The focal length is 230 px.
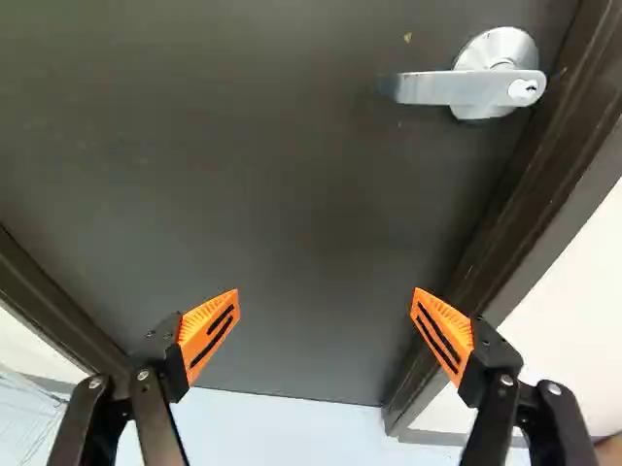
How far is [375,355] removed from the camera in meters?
0.63

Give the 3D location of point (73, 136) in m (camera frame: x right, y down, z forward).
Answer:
(-0.360, -0.156, 0.330)

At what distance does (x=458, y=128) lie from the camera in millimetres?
274

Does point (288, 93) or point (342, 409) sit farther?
point (342, 409)

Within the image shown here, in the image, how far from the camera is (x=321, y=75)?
255 mm

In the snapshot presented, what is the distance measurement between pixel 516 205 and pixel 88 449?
0.40 meters

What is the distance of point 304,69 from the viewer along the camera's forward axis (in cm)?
25.4

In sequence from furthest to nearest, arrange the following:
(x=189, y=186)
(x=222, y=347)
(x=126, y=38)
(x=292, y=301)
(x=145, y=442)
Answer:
(x=222, y=347) > (x=292, y=301) > (x=189, y=186) > (x=126, y=38) > (x=145, y=442)

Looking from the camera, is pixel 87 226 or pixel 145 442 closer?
pixel 145 442

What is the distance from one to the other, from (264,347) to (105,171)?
21.25 inches

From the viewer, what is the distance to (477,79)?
188 mm

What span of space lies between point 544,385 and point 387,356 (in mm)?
589

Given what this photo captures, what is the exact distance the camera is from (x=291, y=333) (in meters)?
0.60

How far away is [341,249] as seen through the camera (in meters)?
0.41

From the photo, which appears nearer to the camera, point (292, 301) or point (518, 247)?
point (518, 247)

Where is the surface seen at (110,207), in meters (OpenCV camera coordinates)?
(-0.369, -0.063, 0.405)

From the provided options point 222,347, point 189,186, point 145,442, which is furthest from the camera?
point 222,347

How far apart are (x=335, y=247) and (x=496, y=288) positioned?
0.792 feet

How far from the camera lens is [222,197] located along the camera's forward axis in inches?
14.50

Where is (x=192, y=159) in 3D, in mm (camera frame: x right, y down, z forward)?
(-182, -120, 333)

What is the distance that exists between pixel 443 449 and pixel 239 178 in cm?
106.5

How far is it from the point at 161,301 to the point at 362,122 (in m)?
0.61

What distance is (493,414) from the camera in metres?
0.09
